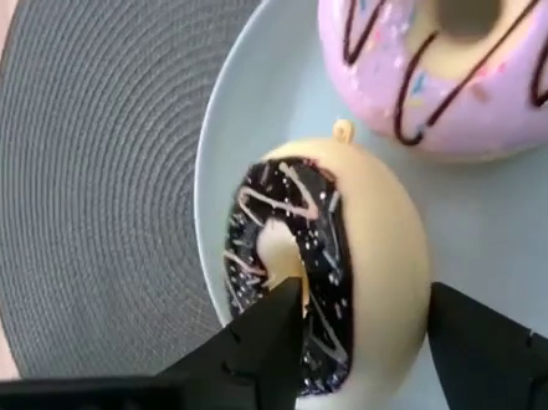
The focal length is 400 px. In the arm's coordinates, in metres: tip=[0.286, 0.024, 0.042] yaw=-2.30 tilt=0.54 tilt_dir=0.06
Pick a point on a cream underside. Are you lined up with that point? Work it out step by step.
Cream underside: at (398, 286)
Going straight down, the gripper lands at: (369, 299)
Error right in the picture ≈ 0.010 m
Error up in the picture ≈ 0.005 m
Picture right, in the arm's axes = (cos(yaw), sin(yaw)) = (cos(-2.30), sin(-2.30)) = (-0.666, -0.746)
Picture up, in the arm's axes = (-sin(yaw), cos(yaw)) = (0.746, -0.666)
Move = error right × picture right + error up × picture up = 0.010 × (-0.666, -0.746) + 0.005 × (0.746, -0.666) = (-0.003, -0.011) m
Target = tip + move = (0.286, 0.024) + (-0.003, -0.011) = (0.283, 0.013) m
Length of the move = √((-0.003)² + (-0.011)²) = 0.011 m
Lined up (within 0.02 m)? 0.011 < 0.02, so yes
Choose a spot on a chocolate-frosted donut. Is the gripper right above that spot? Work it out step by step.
Chocolate-frosted donut: at (318, 280)
Going straight down, the gripper lands at: (369, 299)
Error right in the picture ≈ -0.008 m
Error up in the picture ≈ 0.006 m
Picture right, in the arm's axes = (cos(yaw), sin(yaw)) = (cos(-2.30), sin(-2.30)) = (-0.666, -0.746)
Picture up, in the arm's axes = (-sin(yaw), cos(yaw)) = (0.746, -0.666)
Move = error right × picture right + error up × picture up = -0.008 × (-0.666, -0.746) + 0.006 × (0.746, -0.666) = (0.010, 0.002) m
Target = tip + move = (0.286, 0.024) + (0.010, 0.002) = (0.296, 0.026) m
Length of the move = √(0.010² + 0.002²) = 0.010 m
Lined up (within 0.02 m)? 0.010 < 0.02, so yes
